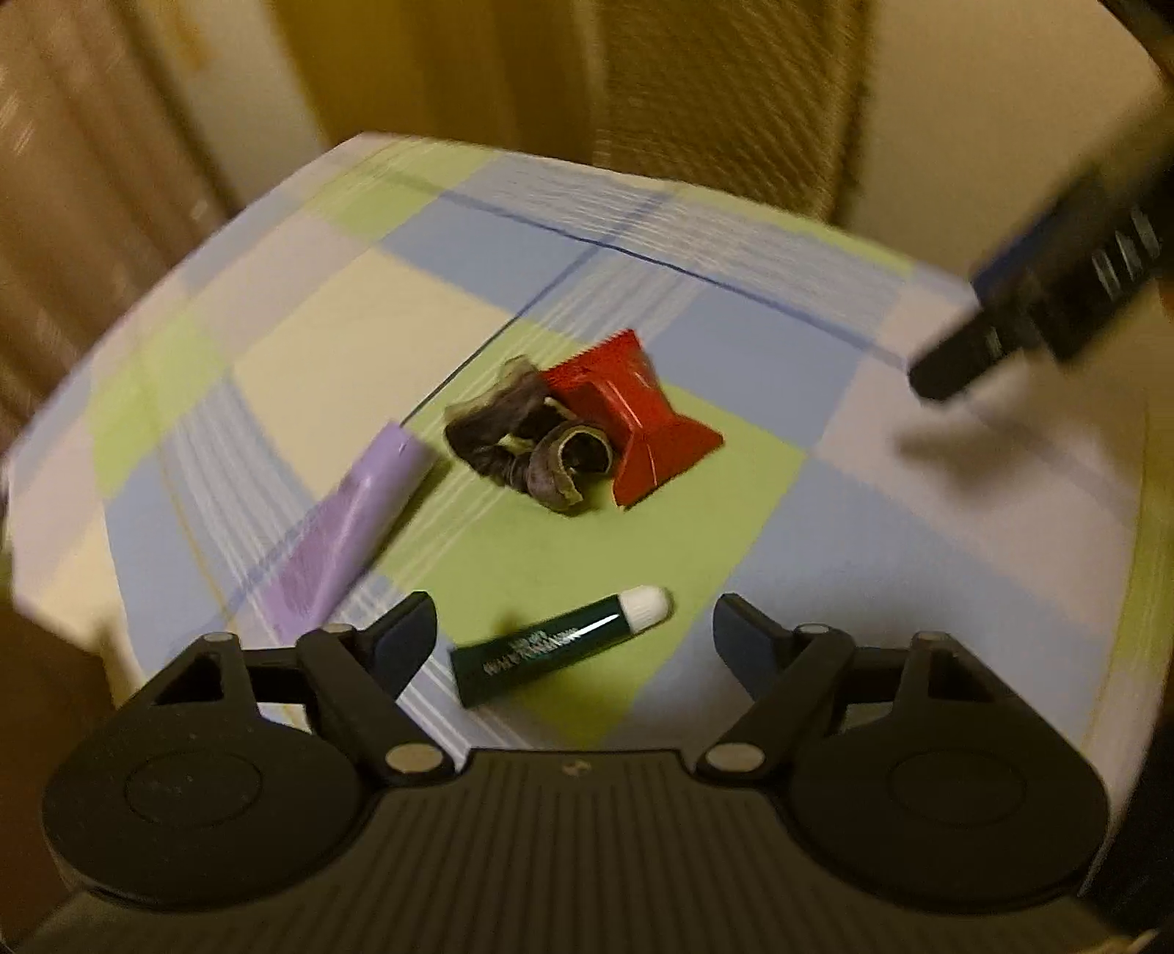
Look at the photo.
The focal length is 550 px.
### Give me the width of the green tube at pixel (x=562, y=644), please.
1.8 centimetres

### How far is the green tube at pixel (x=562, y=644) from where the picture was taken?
17.9 centimetres

